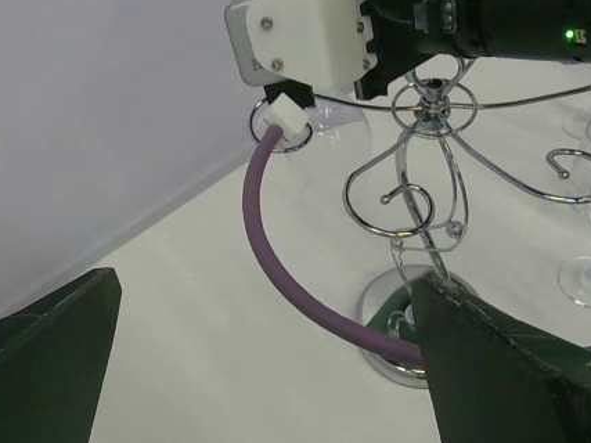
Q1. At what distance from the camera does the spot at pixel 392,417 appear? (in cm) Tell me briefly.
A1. Close to 56.4 centimeters.

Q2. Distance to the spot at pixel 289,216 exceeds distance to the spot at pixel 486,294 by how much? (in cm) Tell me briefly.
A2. Around 11.4 centimeters, I think.

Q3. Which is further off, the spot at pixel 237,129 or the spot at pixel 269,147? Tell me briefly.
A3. The spot at pixel 237,129 is further.

